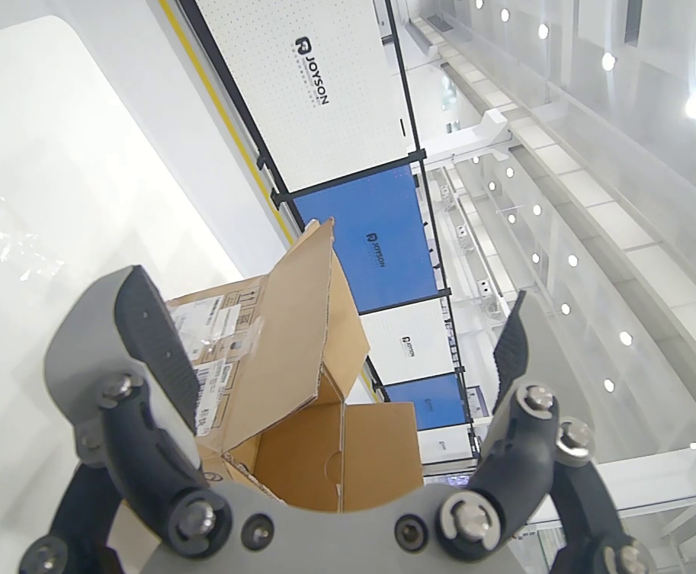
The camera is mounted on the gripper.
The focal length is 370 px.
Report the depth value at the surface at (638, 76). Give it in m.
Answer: 4.55 m
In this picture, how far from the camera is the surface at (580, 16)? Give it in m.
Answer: 4.96 m
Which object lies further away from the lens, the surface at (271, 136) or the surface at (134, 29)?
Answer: the surface at (271, 136)
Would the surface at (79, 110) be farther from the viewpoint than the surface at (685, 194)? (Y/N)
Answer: N
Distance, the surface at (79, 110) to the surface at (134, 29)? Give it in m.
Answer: 1.60 m
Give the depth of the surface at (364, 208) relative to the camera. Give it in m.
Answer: 2.84 m
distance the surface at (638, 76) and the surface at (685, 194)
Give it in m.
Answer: 1.66 m
